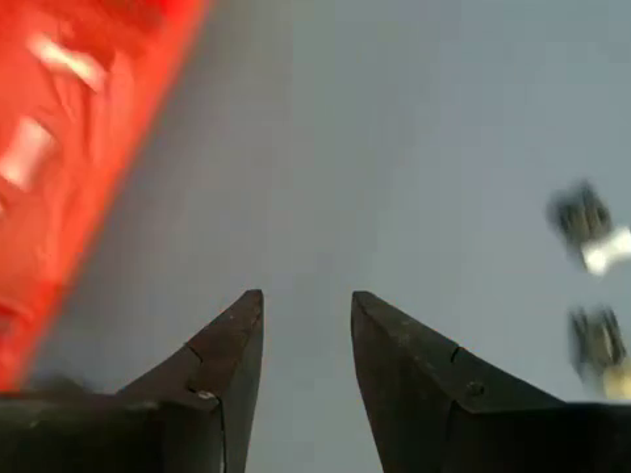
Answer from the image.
Q: What's the end-to-end length of the small white bone @ [16, 164]?
A: Looks like 0.026 m.
Q: From this photo, how wide is the small white bone @ [16, 164]?
A: Probably around 0.014 m.
Q: what is distance of the small white bone @ [16, 164] to the camera
A: It's 0.168 m away.
